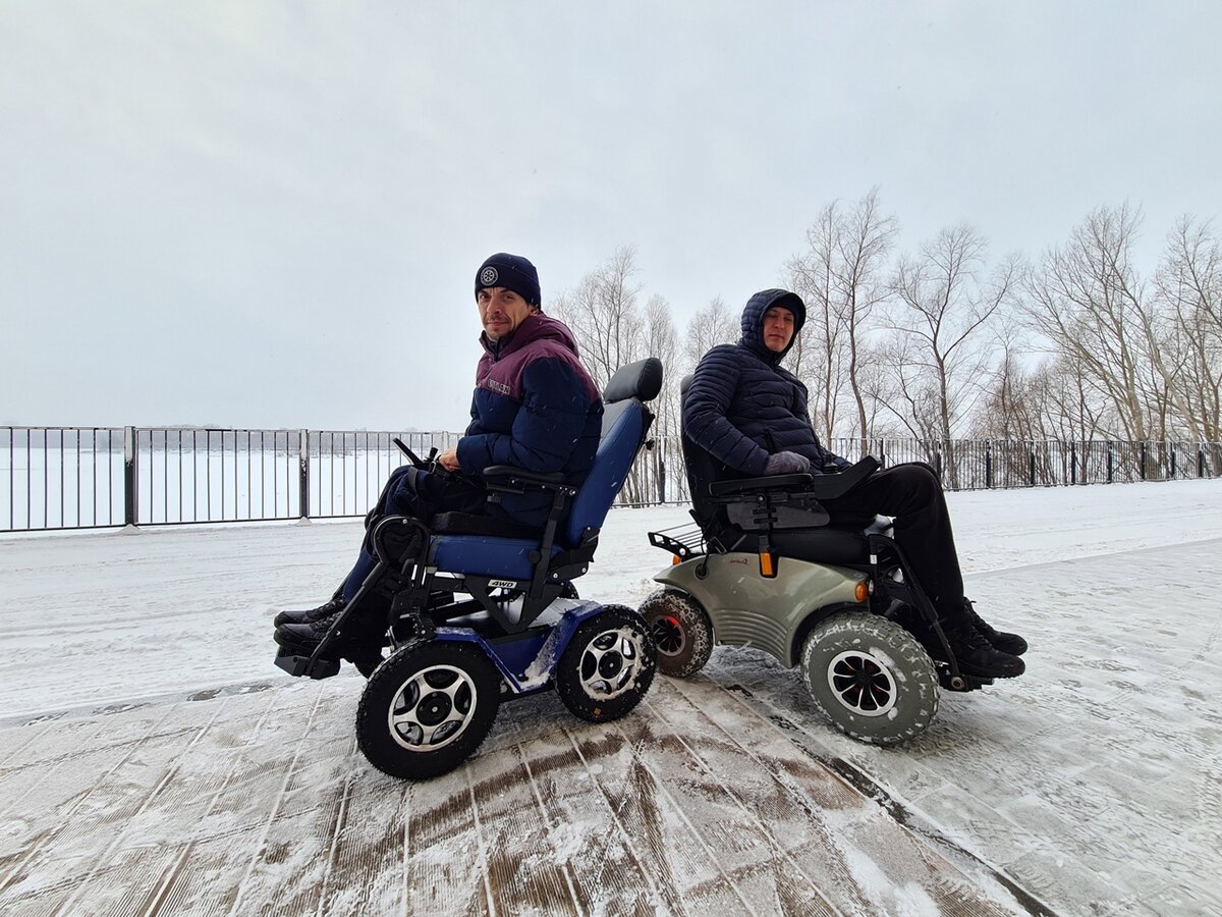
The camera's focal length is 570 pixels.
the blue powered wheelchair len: 4.1 ft
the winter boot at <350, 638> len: 0.9 ft
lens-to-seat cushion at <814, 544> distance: 5.4 ft
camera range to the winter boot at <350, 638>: 4.8 ft
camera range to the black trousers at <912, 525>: 5.0 ft
